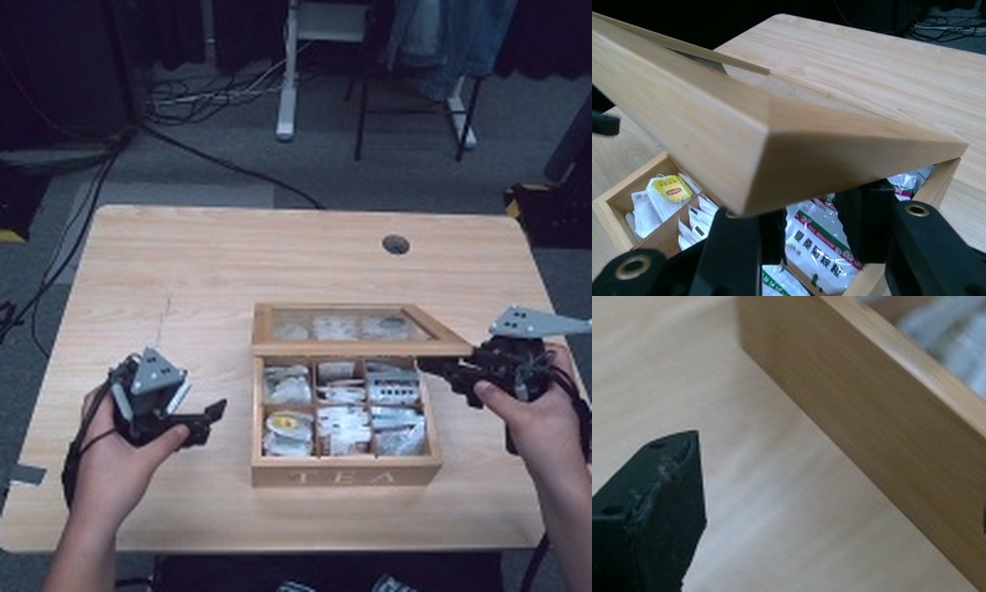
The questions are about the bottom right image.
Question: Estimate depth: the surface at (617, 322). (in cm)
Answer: About 28 cm

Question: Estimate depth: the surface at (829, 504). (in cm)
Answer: About 21 cm

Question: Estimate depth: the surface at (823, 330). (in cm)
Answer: About 19 cm

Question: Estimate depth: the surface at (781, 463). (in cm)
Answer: About 22 cm

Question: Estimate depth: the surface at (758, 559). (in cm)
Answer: About 19 cm

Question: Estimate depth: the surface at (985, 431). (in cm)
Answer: About 14 cm

